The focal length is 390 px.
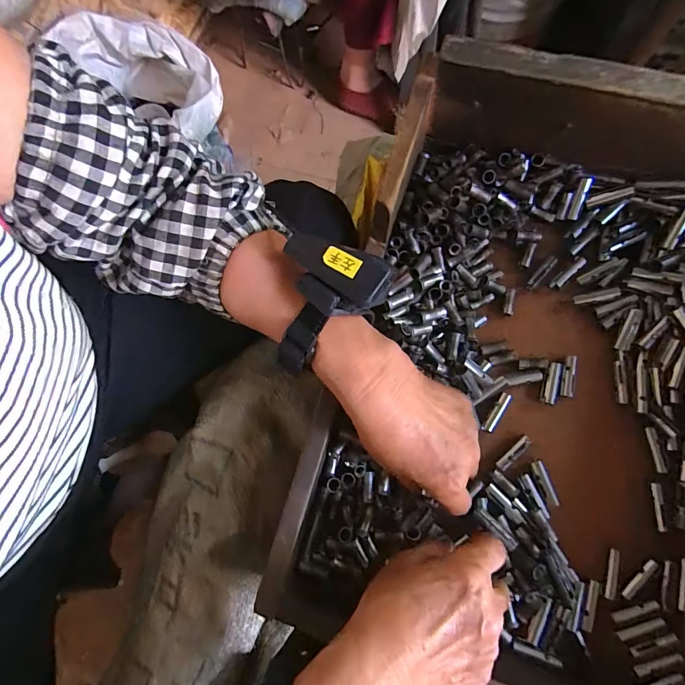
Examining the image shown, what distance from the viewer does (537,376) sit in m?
0.343

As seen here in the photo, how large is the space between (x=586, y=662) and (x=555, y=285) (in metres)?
0.303

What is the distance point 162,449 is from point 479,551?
0.459 metres

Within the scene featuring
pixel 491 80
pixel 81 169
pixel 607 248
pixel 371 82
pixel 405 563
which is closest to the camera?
pixel 81 169

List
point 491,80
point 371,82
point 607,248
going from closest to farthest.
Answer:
point 491,80
point 607,248
point 371,82

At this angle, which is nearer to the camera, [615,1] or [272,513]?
[272,513]

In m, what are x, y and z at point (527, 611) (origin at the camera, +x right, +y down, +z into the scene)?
(0.142, 0.207, 0.301)

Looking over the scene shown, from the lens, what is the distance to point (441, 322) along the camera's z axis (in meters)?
0.343

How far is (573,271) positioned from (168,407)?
45.8 cm

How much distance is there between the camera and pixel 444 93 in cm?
34.0

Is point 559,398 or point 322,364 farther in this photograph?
point 559,398

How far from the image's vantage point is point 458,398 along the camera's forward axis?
28.5 centimetres

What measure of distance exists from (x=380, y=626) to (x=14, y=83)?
35.4 centimetres

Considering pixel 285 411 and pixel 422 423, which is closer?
pixel 422 423

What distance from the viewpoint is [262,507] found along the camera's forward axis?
348 millimetres

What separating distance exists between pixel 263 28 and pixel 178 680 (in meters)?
1.121

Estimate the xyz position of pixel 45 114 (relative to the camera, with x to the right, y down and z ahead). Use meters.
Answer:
(-0.160, -0.123, 0.211)

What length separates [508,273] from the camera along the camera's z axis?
1.235ft

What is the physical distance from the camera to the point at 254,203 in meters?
0.285

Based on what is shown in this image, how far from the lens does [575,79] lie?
0.963 feet

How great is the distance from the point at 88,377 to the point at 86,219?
0.517 feet

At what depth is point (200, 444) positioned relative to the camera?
14.39 inches

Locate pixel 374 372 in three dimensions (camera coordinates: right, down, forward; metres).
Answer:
(0.021, 0.020, 0.256)
